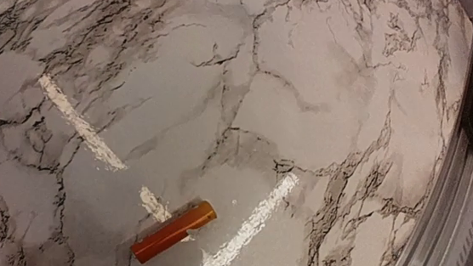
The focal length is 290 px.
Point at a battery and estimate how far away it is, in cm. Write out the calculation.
Location: (196, 217)
Edges: (135, 255), (212, 208)
Span in pixels = sqrt((212 - 135)**2 + (255 - 208)**2) = 90 px
True span ~ 4.2 cm
Depth = focal length * true span / span in pixels = 290 * 4.2 / 90 = 13.5 cm
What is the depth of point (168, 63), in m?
0.146
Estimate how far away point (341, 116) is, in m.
0.177
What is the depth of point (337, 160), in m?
0.172
